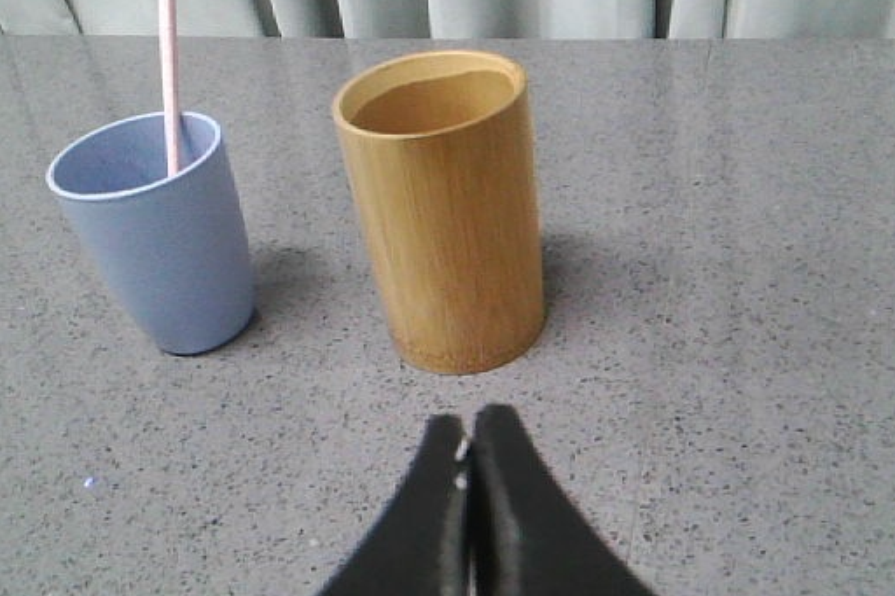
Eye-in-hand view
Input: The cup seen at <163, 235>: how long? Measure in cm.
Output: 12.0 centimeters
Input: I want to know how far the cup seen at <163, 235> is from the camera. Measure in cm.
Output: 38.1 centimeters
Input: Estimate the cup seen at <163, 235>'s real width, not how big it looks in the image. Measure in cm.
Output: 6.8 centimeters
